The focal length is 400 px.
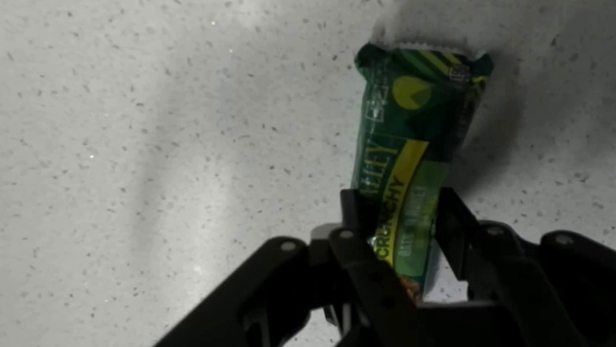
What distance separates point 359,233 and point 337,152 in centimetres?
5.5

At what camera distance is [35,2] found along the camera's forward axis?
0.171 meters

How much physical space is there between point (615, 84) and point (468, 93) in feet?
0.215

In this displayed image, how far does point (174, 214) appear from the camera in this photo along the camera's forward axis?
200 mm

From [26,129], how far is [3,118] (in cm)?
1.1

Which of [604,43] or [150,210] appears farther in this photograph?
[150,210]

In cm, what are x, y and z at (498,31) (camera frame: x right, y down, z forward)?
(7.3, -5.4, 15.1)

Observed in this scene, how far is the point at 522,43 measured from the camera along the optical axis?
15.1 centimetres

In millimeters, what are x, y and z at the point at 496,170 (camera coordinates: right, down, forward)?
(82, -1, 170)

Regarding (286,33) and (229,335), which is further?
(286,33)

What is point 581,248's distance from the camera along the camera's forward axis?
11.2cm

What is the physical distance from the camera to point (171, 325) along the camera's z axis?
0.227m

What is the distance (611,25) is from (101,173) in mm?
225

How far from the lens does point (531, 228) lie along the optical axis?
177 mm

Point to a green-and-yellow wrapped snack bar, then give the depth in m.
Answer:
[410,154], 0.145 m

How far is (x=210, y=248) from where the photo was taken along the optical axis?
0.671 feet

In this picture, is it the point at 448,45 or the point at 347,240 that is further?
the point at 448,45

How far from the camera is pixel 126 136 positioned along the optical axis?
0.188 m
